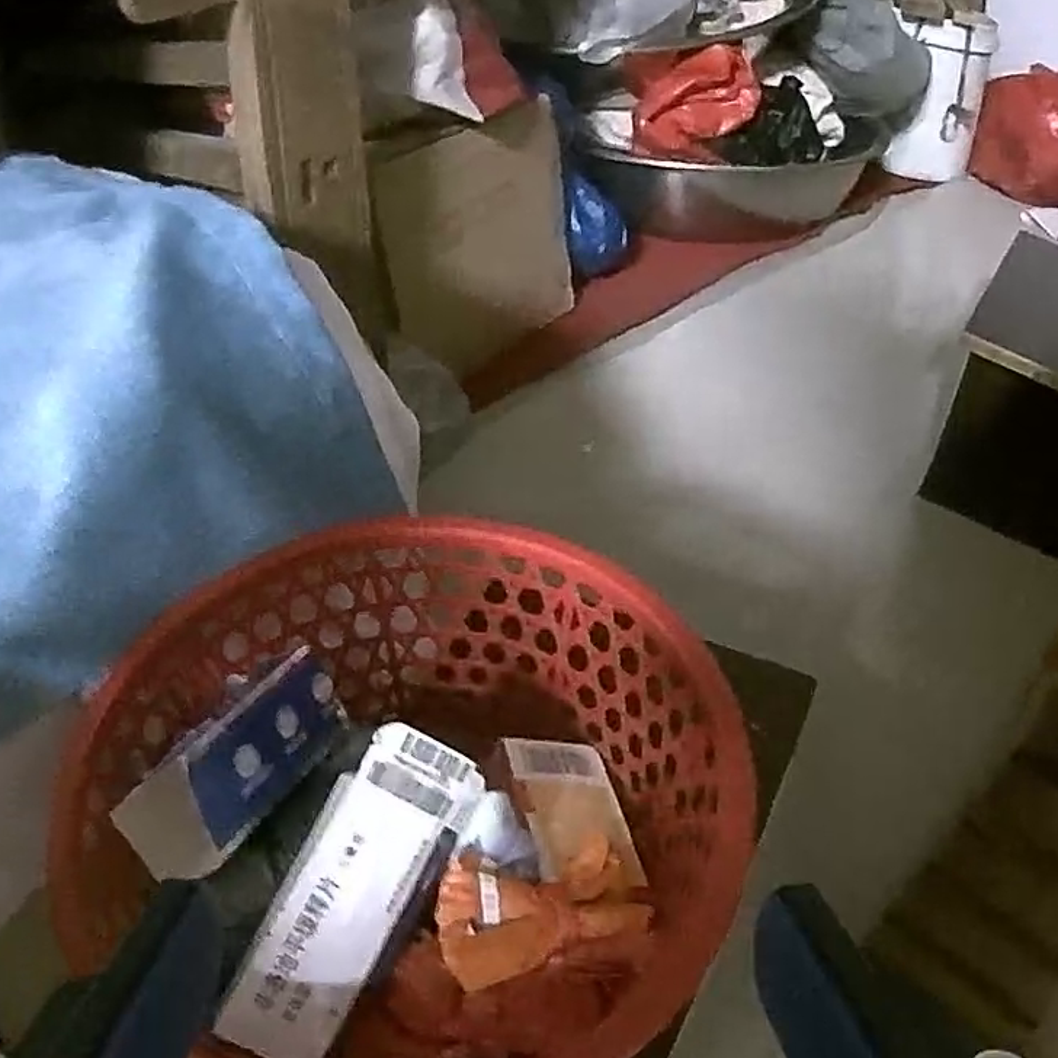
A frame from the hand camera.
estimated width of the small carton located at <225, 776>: 1.6 inches
